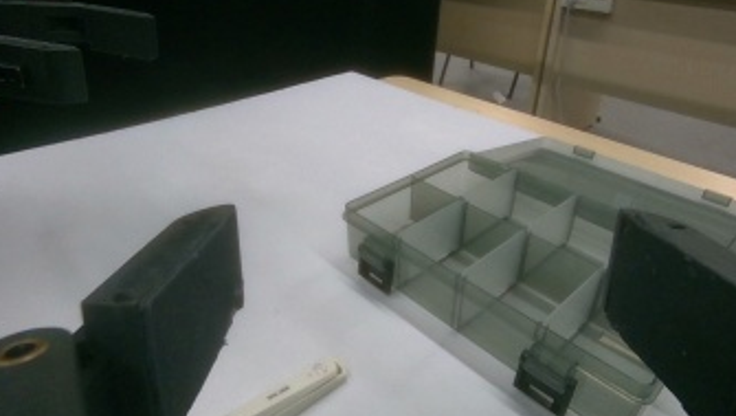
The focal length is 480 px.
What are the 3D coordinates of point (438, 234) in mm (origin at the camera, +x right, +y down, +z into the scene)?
(46, 17, 309)

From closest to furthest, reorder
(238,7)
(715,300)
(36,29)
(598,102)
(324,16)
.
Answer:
1. (715,300)
2. (36,29)
3. (238,7)
4. (324,16)
5. (598,102)

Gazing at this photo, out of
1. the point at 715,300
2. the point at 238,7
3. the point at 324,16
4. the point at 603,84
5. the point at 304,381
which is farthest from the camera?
the point at 603,84

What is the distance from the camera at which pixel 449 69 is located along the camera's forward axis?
2.91 metres

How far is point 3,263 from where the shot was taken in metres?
0.33

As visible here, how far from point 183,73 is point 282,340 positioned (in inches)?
29.02

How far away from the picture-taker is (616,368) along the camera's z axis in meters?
0.19

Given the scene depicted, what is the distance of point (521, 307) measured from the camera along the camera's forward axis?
0.942ft

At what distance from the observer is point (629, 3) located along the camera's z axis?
139.7 cm

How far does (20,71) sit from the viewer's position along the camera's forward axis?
201 mm

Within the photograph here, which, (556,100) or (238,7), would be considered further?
(556,100)

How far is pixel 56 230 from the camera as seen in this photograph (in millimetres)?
361

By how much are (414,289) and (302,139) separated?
0.26m

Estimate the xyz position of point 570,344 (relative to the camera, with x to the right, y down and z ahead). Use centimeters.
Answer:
(8.7, 5.8, 20.3)

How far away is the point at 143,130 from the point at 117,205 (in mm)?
155

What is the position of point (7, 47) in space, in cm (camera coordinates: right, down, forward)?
(-14.7, -6.6, 19.6)

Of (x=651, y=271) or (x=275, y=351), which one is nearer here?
(x=651, y=271)

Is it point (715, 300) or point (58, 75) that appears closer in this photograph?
point (715, 300)

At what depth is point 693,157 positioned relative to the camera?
1.85m

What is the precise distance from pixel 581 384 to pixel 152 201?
338 mm

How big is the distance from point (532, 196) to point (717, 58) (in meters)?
1.31

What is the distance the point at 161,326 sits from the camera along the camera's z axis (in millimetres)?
65

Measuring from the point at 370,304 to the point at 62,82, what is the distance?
194mm
